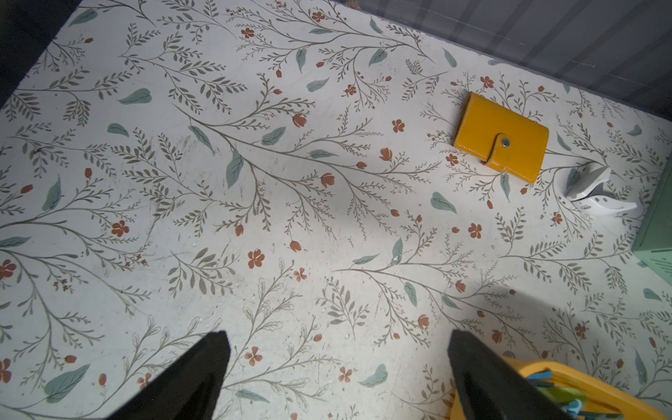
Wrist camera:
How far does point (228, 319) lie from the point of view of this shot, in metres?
0.214
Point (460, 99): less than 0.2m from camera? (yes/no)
no
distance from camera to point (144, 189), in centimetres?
23.2
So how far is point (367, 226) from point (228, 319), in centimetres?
15.5
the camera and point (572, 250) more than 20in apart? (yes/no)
no
